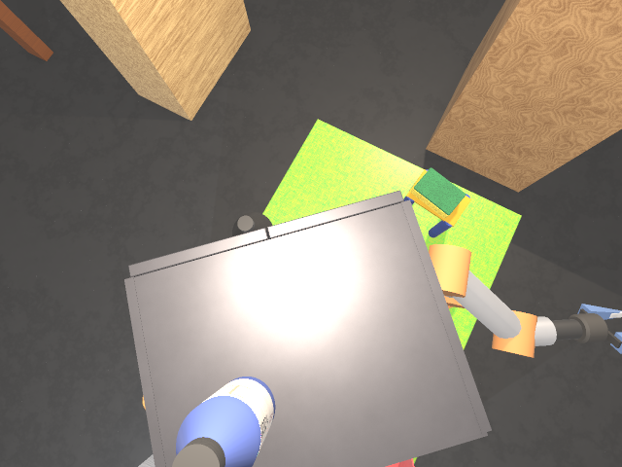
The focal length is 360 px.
Query: How distant is the sponge seen at (437, 193) from the surface at (63, 95)? [metres]
Result: Approximately 2.07 metres
Query: How distant is the surface at (190, 47) from the surface at (164, 292)? [metres]
Result: Approximately 1.55 metres
Query: How distant is the surface at (178, 78) from the surface at (307, 24)? [metres]
Result: Approximately 0.82 metres
Query: How distant is the surface at (195, 267) from the surface at (360, 228)? [metres]
Result: Approximately 0.19 metres
Query: which one closer to camera, the surface at (164, 292) or the sponge seen at (437, 193)?
Result: The surface at (164, 292)
